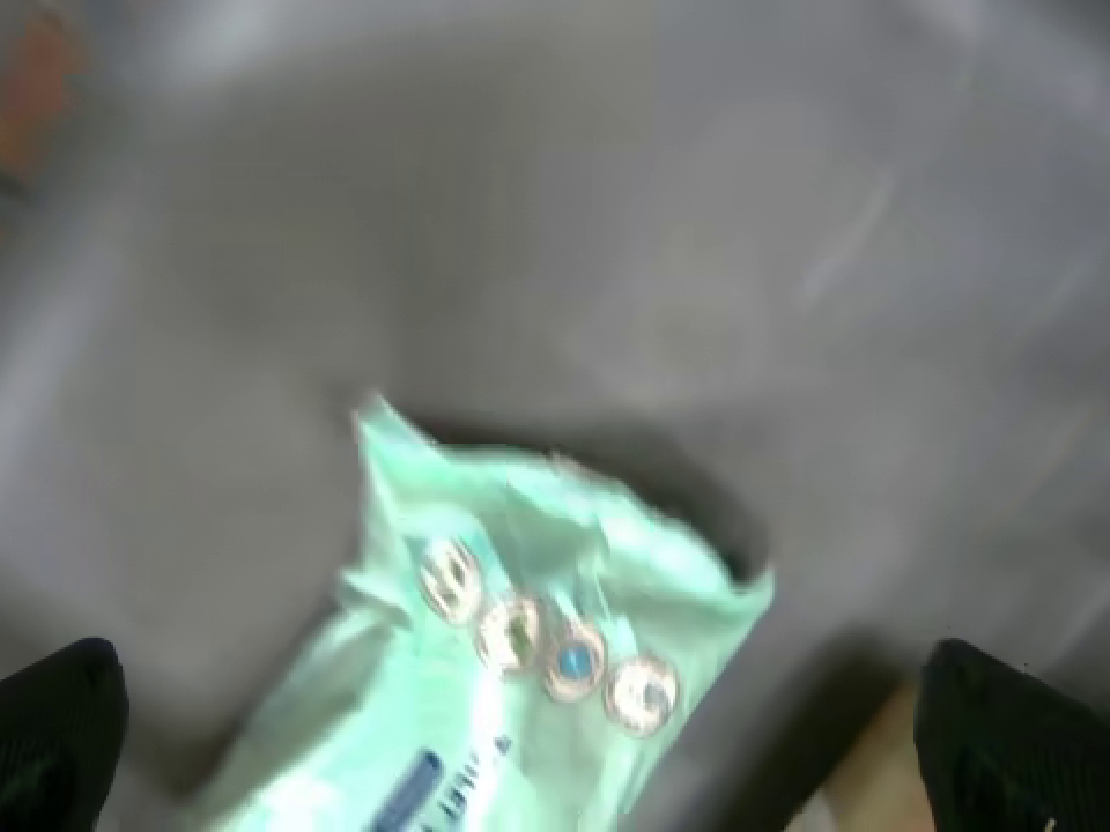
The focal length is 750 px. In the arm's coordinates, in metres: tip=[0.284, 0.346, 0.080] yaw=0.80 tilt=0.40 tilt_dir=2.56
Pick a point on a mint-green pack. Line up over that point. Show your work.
Mint-green pack: at (530, 671)
Where the gripper would land: (521, 594)
Offset right in the image ≈ 0.002 m
Offset up in the image ≈ -0.013 m
Image right, in the arm's axes = (cos(yaw), sin(yaw)) = (cos(0.80), sin(0.80)) = (0.697, 0.717)
Image up, in the arm's axes = (-sin(yaw), cos(yaw)) = (-0.717, 0.697)
Move = offset right · image right + offset up · image up = 0.002 · (0.697, 0.717) + (-0.013) · (-0.717, 0.697) = (0.011, -0.008) m
Target = tip + move = (0.284, 0.346) + (0.011, -0.008) = (0.295, 0.338) m
Distance to move = √(0.011² + (-0.008)²) = 0.014 m
Already lined up (within 0.02 m)? 0.014 < 0.02, so yes
